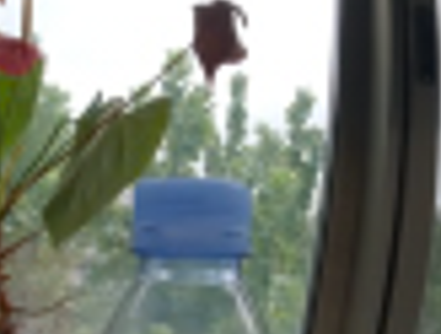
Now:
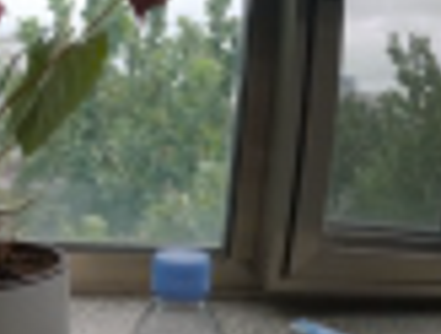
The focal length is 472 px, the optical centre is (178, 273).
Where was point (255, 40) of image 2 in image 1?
[342, 133]
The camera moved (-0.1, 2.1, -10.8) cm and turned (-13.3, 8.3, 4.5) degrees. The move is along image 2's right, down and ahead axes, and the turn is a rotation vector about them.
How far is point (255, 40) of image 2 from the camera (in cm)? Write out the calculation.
Match in image 1: (342, 133)
Lens distortion: too large to triangulate
Depth ≈ 71.8 cm
